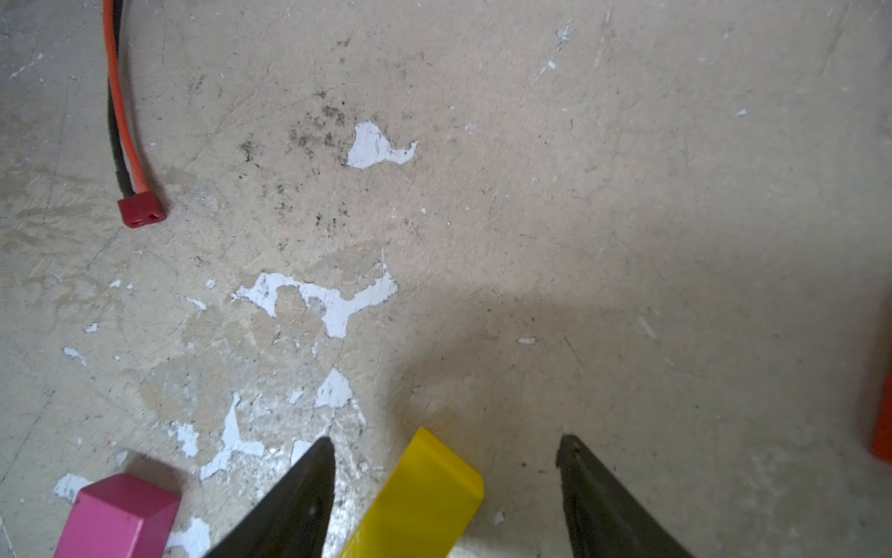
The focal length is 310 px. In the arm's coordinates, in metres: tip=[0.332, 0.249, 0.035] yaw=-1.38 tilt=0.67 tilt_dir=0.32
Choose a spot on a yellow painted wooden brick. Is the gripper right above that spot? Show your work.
Yellow painted wooden brick: at (418, 494)
Spot straight below the gripper: (446, 438)
Offset right in the image ~ -0.009 m
Offset up in the image ~ -0.014 m
Image right, in the arm's axes = (cos(yaw), sin(yaw)) = (cos(-1.38), sin(-1.38)) = (0.190, -0.982)
Image up, in the arm's axes = (-sin(yaw), cos(yaw)) = (0.982, 0.190)
Move = offset right * image right + offset up * image up = -0.009 * (0.190, -0.982) + (-0.014) * (0.982, 0.190) = (-0.015, 0.006) m
New position = tip + move = (0.332, 0.249) + (-0.015, 0.006) = (0.317, 0.255) m
Distance to move = sqrt((-0.015)**2 + 0.006**2) = 0.016 m
Lined up (within 0.02 m)? 0.016 < 0.02, so yes
